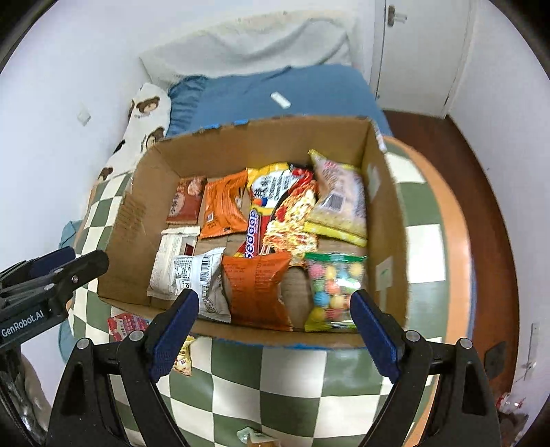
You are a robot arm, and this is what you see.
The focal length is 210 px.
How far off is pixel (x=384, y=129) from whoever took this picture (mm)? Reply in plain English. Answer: Judging by eye, pixel (x=384, y=129) is 785 millimeters from the camera.
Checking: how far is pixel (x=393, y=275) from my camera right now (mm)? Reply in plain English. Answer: Pixel (x=393, y=275) appears at a camera distance of 170 millimeters.
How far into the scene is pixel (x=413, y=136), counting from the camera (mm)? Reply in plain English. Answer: Judging by eye, pixel (x=413, y=136) is 1305 millimeters from the camera.
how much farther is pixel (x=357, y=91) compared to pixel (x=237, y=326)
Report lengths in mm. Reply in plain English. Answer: Pixel (x=357, y=91) is farther from the camera than pixel (x=237, y=326) by 679 millimeters.
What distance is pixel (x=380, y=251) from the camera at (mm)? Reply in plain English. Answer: Judging by eye, pixel (x=380, y=251) is 209 millimeters from the camera.
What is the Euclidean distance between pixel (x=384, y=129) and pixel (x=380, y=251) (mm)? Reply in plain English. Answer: The straight-line distance between pixel (x=384, y=129) and pixel (x=380, y=251) is 849 millimeters.
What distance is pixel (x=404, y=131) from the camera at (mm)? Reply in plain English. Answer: Pixel (x=404, y=131) has a depth from the camera of 1335 millimeters.
